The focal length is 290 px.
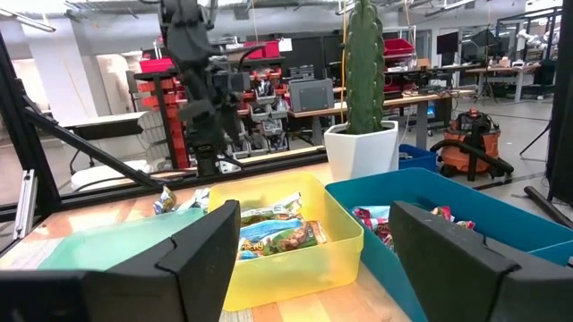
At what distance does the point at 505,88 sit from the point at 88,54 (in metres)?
6.635

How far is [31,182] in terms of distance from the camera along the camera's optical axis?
0.616m

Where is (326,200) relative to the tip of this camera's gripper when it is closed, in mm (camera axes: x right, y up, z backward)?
(50, -41, -339)

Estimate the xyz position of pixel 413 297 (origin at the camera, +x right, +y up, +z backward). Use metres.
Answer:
(0.126, -0.135, -0.288)

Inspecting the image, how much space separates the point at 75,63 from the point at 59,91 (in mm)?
479

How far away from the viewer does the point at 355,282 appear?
14.17 inches

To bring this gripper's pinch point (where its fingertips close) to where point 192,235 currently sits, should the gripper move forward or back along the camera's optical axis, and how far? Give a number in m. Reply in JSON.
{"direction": "back", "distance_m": 0.035}

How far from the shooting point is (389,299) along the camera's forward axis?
32.8cm

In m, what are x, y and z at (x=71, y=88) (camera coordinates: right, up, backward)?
(-3.155, 1.083, -4.199)

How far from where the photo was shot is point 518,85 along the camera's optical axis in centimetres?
453.3

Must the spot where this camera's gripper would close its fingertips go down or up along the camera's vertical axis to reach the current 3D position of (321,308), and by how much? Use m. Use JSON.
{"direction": "down", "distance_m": 0.148}

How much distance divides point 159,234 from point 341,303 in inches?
11.19

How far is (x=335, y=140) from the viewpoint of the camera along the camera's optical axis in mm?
533

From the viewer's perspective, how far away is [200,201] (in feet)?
1.930

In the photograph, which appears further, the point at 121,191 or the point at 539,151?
the point at 539,151

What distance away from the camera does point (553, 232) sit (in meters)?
0.313

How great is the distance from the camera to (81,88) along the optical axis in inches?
166.85

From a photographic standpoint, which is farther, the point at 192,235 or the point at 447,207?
the point at 447,207

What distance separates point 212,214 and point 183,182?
685mm

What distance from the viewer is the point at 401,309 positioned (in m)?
0.311

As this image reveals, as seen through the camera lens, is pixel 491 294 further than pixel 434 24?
No

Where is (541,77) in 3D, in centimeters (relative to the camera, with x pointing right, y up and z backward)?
(390.2, 130.4, -441.7)

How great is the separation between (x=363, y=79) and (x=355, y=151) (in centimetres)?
12.7

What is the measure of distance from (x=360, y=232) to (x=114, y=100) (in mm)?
5199

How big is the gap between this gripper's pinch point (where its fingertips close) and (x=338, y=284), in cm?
28.1

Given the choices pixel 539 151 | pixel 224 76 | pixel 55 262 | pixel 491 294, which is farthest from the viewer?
pixel 539 151

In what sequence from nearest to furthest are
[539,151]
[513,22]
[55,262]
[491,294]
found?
[491,294]
[55,262]
[539,151]
[513,22]
